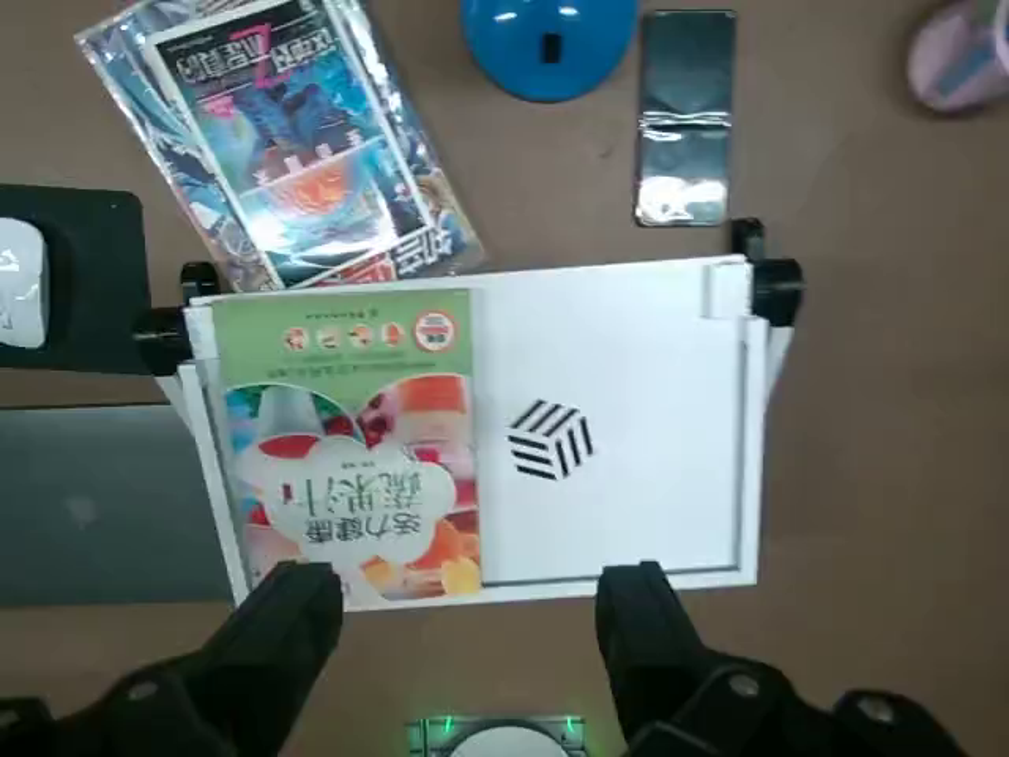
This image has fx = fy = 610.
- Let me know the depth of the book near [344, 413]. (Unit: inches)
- I'd say 17.4in.
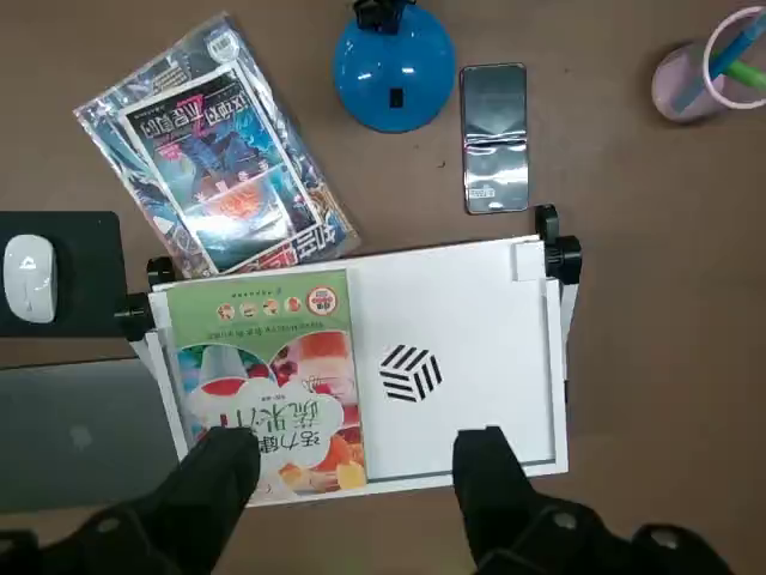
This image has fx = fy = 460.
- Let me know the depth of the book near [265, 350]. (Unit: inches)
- I'd say 18.5in.
